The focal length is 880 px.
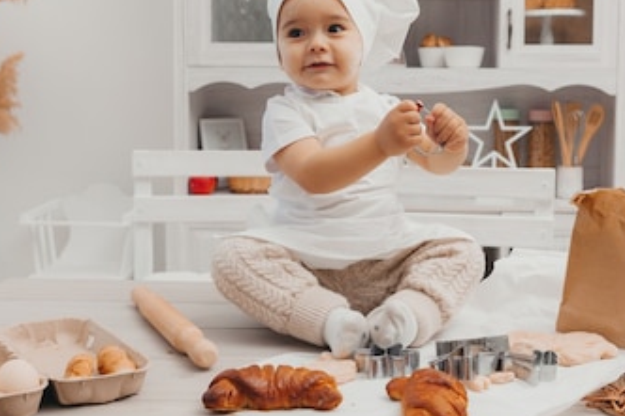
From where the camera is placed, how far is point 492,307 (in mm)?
1195

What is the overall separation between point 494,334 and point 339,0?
48 centimetres

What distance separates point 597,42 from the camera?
95.0 inches

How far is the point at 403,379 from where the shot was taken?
2.91 ft

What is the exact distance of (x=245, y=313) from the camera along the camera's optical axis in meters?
1.13

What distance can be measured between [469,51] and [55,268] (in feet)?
4.56

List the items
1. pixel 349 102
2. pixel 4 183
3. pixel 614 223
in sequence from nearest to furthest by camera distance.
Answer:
pixel 614 223, pixel 349 102, pixel 4 183

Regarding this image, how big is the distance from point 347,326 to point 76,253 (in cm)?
202

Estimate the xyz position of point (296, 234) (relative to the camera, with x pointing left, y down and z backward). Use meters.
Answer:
(0.02, 0.03, -1.14)

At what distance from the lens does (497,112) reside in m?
2.62

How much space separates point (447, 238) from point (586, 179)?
182 cm

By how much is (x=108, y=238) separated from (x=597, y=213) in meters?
2.11

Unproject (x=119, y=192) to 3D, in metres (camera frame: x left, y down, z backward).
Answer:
(0.64, -0.05, -3.00)

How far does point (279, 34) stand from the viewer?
47.4 inches

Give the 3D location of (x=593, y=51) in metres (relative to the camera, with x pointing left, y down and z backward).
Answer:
(-0.80, -0.44, -2.42)

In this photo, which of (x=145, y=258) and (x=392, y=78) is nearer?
(x=145, y=258)

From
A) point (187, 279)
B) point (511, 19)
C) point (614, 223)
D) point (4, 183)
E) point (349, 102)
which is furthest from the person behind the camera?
point (4, 183)

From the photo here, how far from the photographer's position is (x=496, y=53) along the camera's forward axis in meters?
2.65

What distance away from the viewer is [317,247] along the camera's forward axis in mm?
1134

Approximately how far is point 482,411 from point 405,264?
328mm

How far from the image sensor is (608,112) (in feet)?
8.77

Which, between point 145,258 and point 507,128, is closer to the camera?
point 145,258

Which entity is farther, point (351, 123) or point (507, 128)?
point (507, 128)
